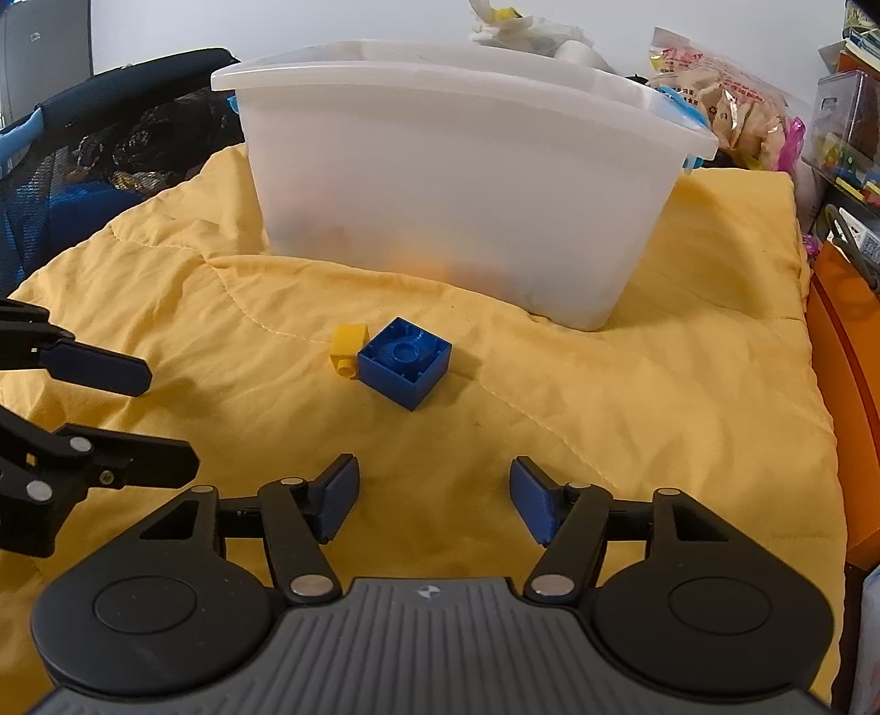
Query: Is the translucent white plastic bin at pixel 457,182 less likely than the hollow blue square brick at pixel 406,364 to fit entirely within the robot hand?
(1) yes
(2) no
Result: 1
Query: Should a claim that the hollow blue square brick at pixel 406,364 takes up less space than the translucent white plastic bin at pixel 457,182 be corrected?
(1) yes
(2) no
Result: 2
